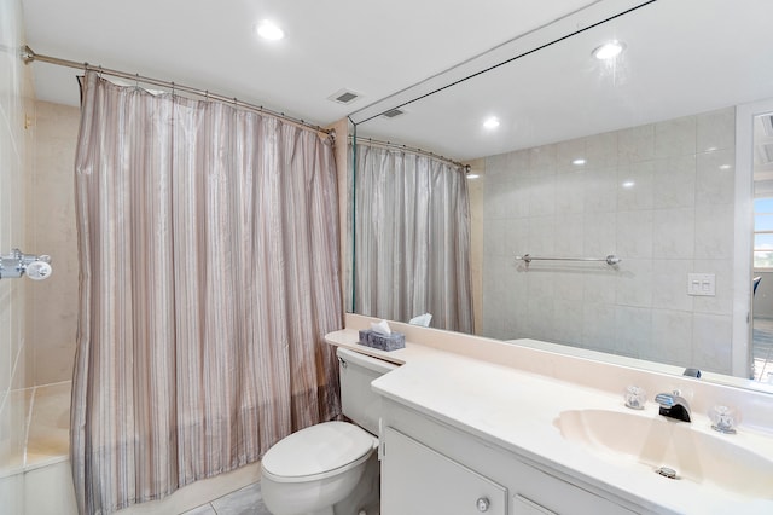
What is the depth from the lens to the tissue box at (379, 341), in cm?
186.5
